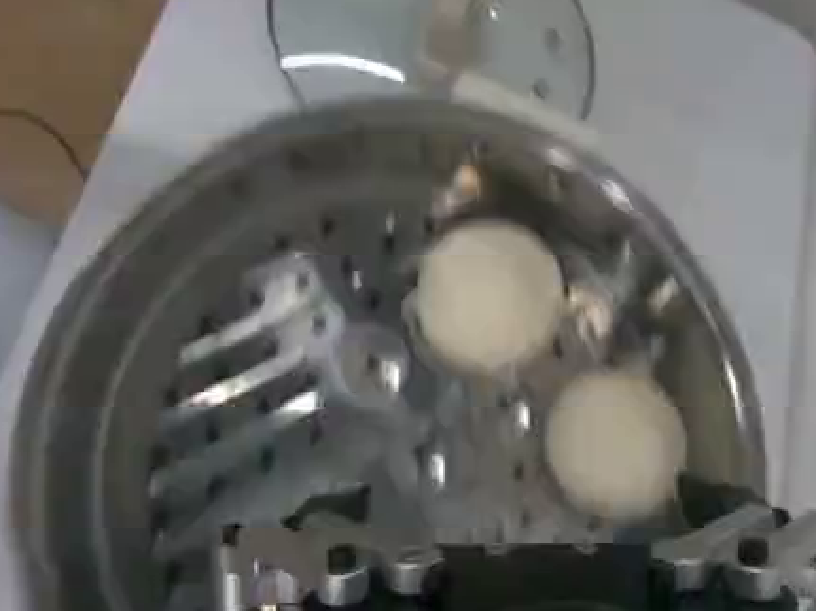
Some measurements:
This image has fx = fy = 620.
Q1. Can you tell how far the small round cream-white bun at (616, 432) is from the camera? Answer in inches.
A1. Roughly 11.5 in.

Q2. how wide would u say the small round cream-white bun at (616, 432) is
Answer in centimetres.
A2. Roughly 6.7 cm.

